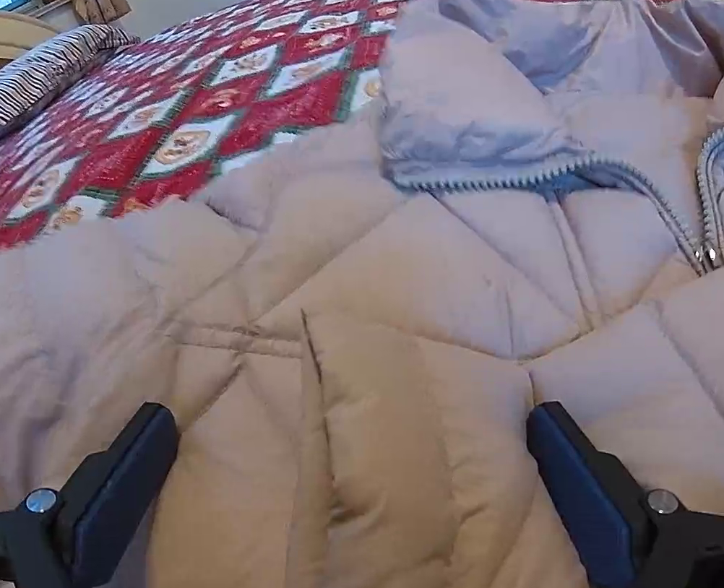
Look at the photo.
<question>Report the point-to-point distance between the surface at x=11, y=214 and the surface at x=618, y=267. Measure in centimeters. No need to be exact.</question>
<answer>52 centimetres.</answer>
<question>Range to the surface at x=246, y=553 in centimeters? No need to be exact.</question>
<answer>8 centimetres.</answer>
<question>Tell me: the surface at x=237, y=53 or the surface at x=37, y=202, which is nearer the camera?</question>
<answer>The surface at x=37, y=202.</answer>
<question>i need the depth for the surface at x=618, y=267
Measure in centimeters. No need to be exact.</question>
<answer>12 centimetres.</answer>
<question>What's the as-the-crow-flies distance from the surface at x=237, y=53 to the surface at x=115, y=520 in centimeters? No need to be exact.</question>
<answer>58 centimetres.</answer>
